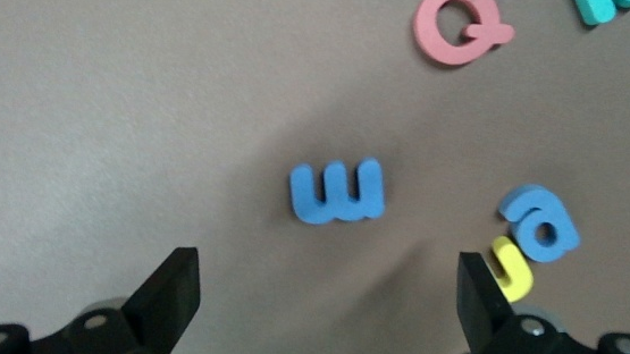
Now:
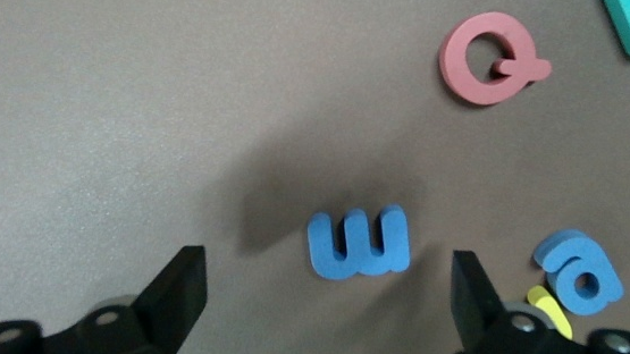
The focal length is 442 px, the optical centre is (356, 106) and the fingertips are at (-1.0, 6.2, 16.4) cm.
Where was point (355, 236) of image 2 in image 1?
[334, 185]
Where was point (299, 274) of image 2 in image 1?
[282, 220]
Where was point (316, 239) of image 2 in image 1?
[298, 187]
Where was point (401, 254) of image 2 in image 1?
[376, 202]
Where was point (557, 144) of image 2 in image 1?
[521, 104]
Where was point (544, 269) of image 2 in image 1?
[507, 220]
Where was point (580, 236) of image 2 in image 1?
[540, 189]
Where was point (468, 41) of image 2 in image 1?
[438, 6]
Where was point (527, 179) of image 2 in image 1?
[492, 137]
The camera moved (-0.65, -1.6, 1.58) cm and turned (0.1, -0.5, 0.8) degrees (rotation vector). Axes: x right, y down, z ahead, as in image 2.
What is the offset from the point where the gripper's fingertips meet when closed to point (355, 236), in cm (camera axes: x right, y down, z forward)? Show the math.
Same point in image 1: (334, 185)
Lens distortion: small
Without the rotation = (334, 185) rotated by (-0.1, 0.5, -0.8) degrees = (339, 186)
Shift in y = 186 − 236 = -50 px
Pixels from centre = 186 − 106 = 80 px
Depth = (focal length × move down − pixels from centre × move ahead) ÷ shift = (442 × (-1.6) − 80 × 1.58) ÷ (-50) = (-707.2 − 126.4) ÷ (-50) = -833.6 ÷ (-50) = 16.7 cm
Right of the camera = (x − centre x) × depth ÷ focal length = (355 − 356) × 16.7 ÷ 442 = 0.0 cm
Down from the camera = (y − centre y) × depth ÷ focal length = (236 − 106) × 16.7 ÷ 442 = 4.9 cm
Offset = (right, down, depth) − fingertips = (0.0, 4.9, 16.7) − (-1.0, 6.2, 16.4) = (1.0, -1.3, 0.3) cm
Between the fingers? maybe
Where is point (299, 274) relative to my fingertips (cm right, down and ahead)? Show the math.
Same point in image 1: (282, 220)
Lens distortion: small
Without the rotation = (282, 220) rotated by (-0.1, 0.5, -0.8) degrees = (288, 222)
Shift in y = 222 − 274 = -52 px
Pixels from centre = 222 − 106 = 116 px
Depth = (focal length × move down − pixels from centre × move ahead) ÷ shift = (442 × (-1.6) − 116 × 1.58) ÷ (-52) = (-707.2 − 183.28) ÷ (-52) = -890.48 ÷ (-52) = 17.1 cm
Right of the camera = (x − centre x) × depth ÷ focal length = (299 − 356) × 17.1 ÷ 442 = -2.2 cm
Down from the camera = (y − centre y) × depth ÷ focal length = (274 − 106) × 17.1 ÷ 442 = 6.5 cm
Offset = (right, down, depth) − fingertips = (-2.2, 6.5, 17.1) − (-1.0, 6.2, 16.4) = (-1.2, 0.3, 0.7) cm
Between the fingers? maybe
